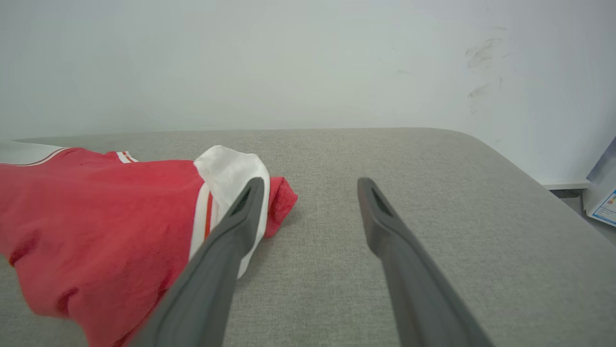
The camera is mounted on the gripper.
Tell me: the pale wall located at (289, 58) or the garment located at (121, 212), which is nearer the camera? The garment is in front.
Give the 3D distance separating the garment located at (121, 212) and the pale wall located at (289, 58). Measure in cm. I'd say 46.3 centimetres.
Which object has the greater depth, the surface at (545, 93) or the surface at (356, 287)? The surface at (545, 93) is further.
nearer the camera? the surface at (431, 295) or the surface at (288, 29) It looks like the surface at (431, 295) is nearer.
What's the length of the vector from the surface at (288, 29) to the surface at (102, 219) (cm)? The distance is about 48.2 centimetres.
